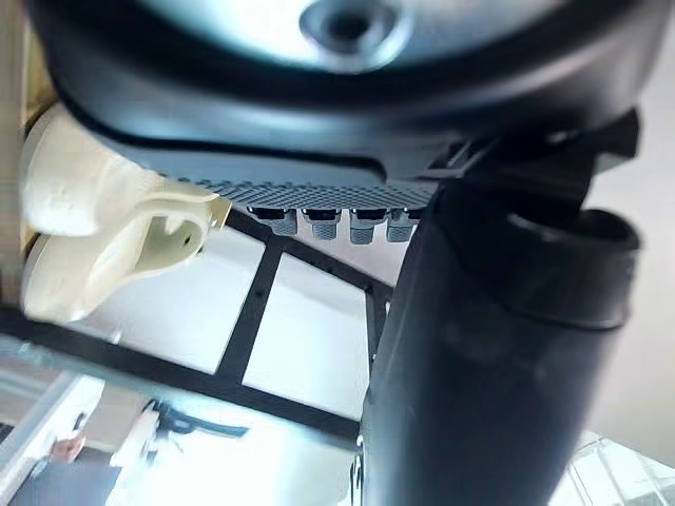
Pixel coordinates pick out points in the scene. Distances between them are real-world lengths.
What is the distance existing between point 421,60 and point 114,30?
0.04m

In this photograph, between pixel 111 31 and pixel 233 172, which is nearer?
pixel 111 31

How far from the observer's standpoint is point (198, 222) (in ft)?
0.89

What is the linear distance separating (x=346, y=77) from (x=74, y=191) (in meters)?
0.20

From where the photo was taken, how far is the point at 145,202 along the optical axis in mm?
238

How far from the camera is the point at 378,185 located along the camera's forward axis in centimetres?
6.8

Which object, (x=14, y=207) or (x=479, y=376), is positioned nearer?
(x=479, y=376)

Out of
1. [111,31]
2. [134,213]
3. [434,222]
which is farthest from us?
[134,213]

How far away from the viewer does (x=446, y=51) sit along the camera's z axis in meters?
0.04

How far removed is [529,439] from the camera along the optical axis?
0.169ft

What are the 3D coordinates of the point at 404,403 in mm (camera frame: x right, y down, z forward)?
(11, 29, 67)

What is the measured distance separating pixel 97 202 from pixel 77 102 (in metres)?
0.19

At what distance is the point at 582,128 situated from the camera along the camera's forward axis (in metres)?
0.05

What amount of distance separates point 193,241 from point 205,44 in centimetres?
27.4

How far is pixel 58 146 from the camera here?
15.6cm

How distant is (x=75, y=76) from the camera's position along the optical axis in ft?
0.15

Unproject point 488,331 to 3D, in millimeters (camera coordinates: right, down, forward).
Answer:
(21, 10, 49)

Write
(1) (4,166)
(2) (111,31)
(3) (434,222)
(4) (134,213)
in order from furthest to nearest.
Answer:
(4) (134,213) > (1) (4,166) > (3) (434,222) > (2) (111,31)

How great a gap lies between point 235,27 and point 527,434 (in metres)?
0.07

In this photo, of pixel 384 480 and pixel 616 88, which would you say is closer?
pixel 616 88

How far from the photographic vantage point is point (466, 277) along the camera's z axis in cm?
5.2

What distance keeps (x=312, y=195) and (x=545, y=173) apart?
5.0cm

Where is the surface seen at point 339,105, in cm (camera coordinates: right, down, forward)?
(-0.2, -2.3, 4.4)
